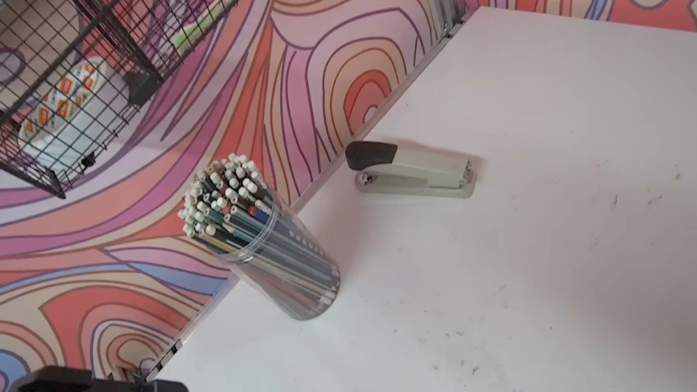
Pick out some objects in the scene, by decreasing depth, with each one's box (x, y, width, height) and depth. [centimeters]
gray stapler: [345, 141, 129, 57]; 48.4 cm
clear cup: [217, 192, 123, 128]; 40.7 cm

